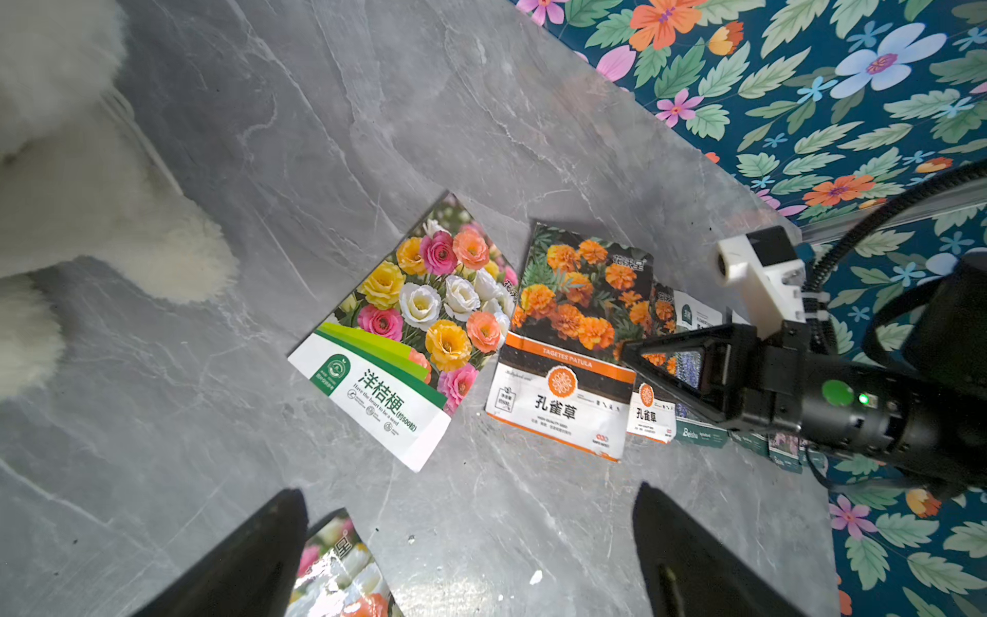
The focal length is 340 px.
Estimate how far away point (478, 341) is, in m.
0.287
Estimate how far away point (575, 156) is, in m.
0.387
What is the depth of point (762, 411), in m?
0.205
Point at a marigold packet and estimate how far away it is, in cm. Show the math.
Position in the image: (560, 391)
Edge pixels: (552, 438), (604, 241)
Span in pixels = √((604 − 552)² + (438 − 241)²) = 204 px
Physical span ≈ 18.7 cm
Distance from the camera = focal length × physical span / span in pixels = 340 × 18.7 / 204 = 31.2 cm
